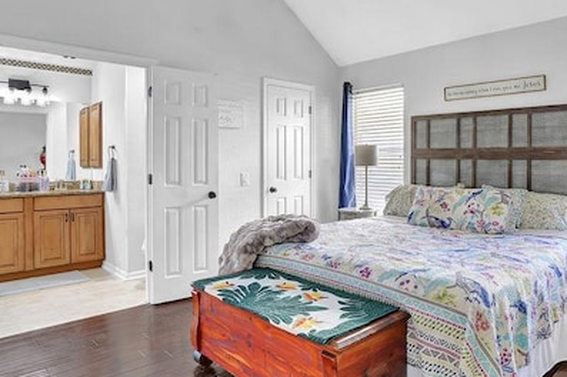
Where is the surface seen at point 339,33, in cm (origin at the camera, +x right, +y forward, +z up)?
(69, 506, 188)

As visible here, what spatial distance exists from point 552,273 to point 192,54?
3.60 meters

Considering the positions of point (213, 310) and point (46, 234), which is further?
point (46, 234)

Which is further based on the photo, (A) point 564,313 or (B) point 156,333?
(B) point 156,333

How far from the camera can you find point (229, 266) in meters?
3.26

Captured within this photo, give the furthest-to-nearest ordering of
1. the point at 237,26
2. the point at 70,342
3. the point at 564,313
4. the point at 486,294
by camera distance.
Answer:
the point at 237,26, the point at 70,342, the point at 564,313, the point at 486,294

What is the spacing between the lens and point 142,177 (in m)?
4.87

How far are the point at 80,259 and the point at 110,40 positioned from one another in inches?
105

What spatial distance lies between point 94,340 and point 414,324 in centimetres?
236

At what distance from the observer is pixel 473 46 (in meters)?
4.18

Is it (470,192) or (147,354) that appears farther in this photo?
(470,192)

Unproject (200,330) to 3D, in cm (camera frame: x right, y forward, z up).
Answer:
(-51, 282, -89)

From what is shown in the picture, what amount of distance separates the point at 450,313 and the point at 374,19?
3534 mm

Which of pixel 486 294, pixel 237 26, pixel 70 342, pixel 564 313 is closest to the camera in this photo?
pixel 486 294

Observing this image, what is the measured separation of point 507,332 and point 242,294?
1.41 metres

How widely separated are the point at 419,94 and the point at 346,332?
3.51 m

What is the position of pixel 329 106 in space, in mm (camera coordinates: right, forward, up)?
(614, 5541, 1080)

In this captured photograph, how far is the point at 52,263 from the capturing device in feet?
16.6

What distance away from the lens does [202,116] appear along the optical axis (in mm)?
4248

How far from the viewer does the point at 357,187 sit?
562 cm

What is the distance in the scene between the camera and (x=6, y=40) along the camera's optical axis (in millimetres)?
3300

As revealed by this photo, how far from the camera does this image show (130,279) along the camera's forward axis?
487cm

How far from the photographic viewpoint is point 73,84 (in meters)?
5.78
